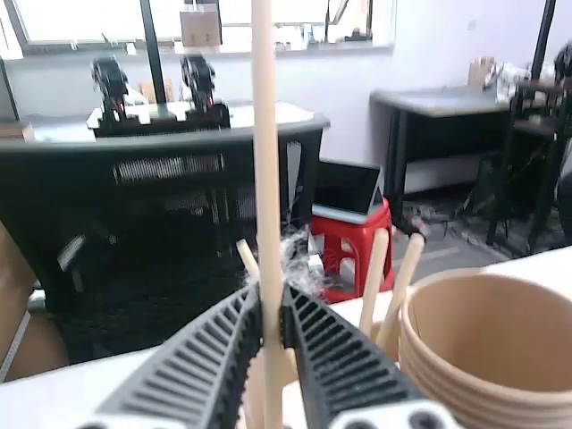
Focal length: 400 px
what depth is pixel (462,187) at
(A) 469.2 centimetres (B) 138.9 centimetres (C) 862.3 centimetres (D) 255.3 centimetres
(D) 255.3 centimetres

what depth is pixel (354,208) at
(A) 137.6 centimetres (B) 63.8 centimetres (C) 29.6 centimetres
(A) 137.6 centimetres

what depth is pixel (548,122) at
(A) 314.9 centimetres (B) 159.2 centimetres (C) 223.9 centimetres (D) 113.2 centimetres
(B) 159.2 centimetres

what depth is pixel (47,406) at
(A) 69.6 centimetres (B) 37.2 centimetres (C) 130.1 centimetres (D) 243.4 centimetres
(B) 37.2 centimetres

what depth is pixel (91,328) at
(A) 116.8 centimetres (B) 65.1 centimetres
(B) 65.1 centimetres

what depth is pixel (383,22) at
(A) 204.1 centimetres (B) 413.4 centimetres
(A) 204.1 centimetres

